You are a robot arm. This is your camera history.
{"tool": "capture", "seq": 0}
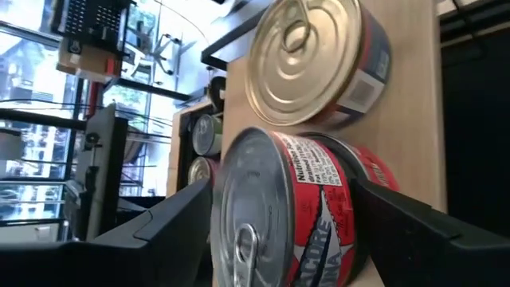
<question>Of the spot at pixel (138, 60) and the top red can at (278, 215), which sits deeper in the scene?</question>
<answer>The spot at pixel (138, 60).</answer>
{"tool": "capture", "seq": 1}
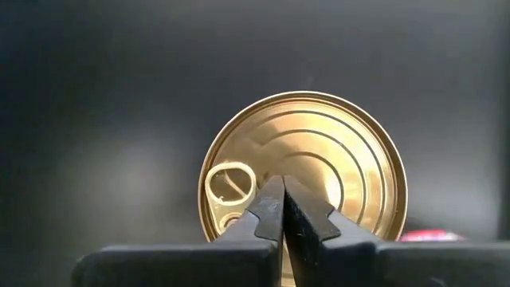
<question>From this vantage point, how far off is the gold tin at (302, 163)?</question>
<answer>119 mm.</answer>
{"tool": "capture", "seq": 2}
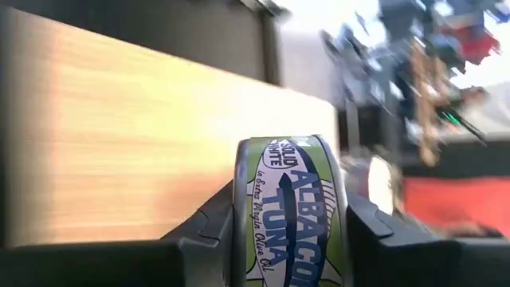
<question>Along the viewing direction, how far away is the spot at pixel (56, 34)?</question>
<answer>144 mm.</answer>
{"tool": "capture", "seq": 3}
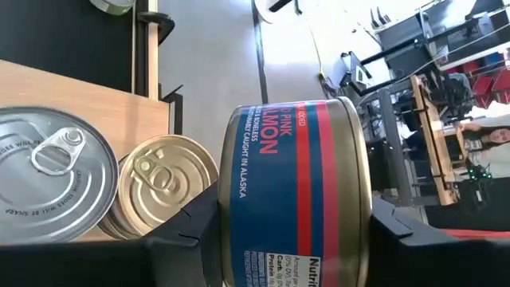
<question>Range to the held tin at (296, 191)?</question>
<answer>75 mm.</answer>
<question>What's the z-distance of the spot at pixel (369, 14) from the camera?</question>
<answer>4204 mm.</answer>
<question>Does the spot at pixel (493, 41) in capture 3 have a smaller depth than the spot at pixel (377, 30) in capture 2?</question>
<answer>Yes.</answer>
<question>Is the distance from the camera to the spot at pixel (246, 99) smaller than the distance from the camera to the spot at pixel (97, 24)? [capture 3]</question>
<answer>No.</answer>
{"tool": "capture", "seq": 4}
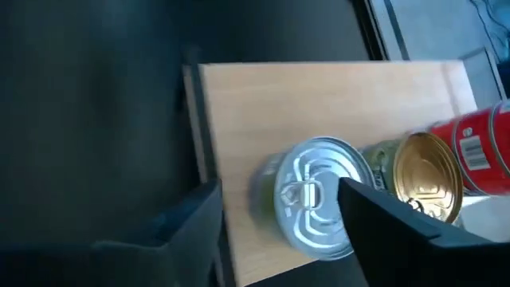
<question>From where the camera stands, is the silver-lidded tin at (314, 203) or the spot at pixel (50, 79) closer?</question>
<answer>The silver-lidded tin at (314, 203).</answer>
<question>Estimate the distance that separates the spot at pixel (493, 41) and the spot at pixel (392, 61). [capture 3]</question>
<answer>972 mm.</answer>
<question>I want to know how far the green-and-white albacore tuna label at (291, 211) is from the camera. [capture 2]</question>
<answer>74 mm.</answer>
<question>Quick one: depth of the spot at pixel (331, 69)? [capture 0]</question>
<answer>135 mm.</answer>
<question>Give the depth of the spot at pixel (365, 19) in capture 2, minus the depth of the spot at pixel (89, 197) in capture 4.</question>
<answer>3050 mm.</answer>
